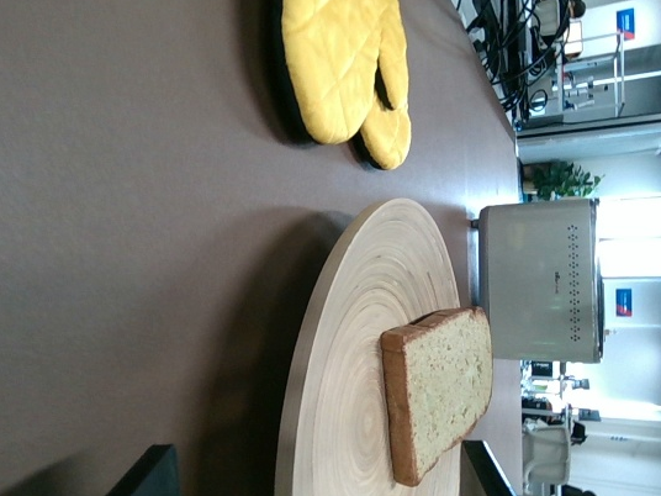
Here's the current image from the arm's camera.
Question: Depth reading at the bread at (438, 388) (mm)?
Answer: Estimated at 362 mm.

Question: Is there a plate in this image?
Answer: Yes.

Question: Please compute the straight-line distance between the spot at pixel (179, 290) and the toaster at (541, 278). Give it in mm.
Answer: About 632 mm.

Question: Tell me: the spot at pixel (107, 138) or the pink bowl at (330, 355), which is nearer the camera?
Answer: I can't tell, because I don't see any pink bowl.

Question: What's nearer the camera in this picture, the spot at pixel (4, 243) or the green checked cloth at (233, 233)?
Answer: I can't find the green checked cloth in this picture.

